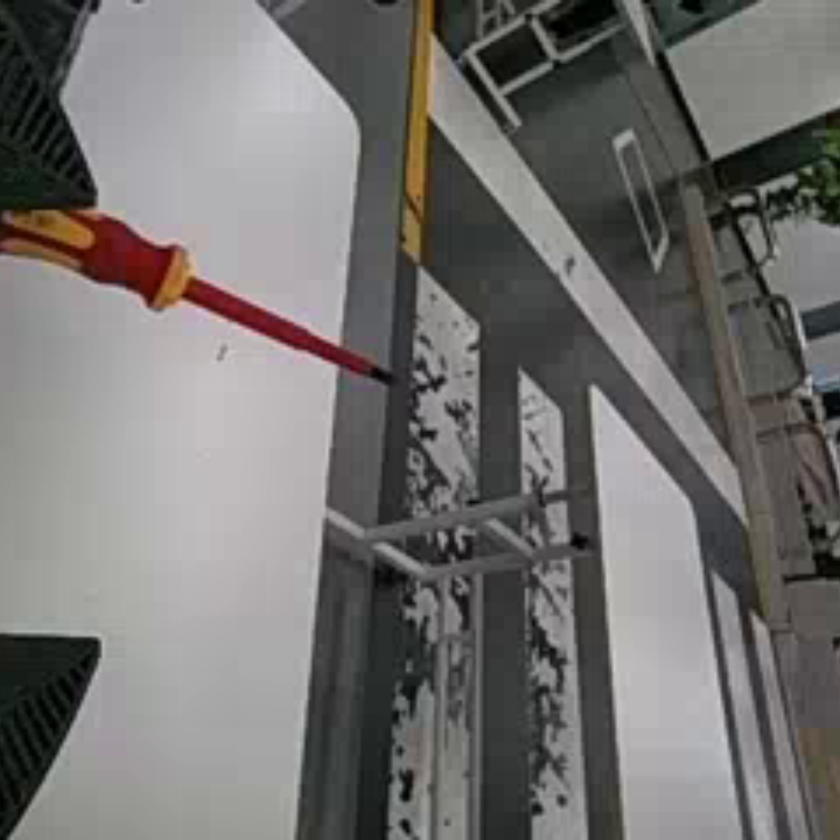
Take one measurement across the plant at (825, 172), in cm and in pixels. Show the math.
Physical size: about 88.0 cm
Edge pixels: (812, 218), (839, 128)
Size in pixels = sqrt((839 - 812)^2 + (218 - 128)^2) = 94 px
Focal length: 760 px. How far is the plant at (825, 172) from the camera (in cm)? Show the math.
Depth = focal length * physical size / size in pixels = 760 * 88.0 / 94 = 711.5 cm
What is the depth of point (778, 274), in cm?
894.2
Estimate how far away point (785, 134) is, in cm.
839.2
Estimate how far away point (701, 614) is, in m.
1.56
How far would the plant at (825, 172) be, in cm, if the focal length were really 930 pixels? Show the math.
Depth = focal length * physical size / size in pixels = 930 * 88.0 / 94 = 870.6 cm
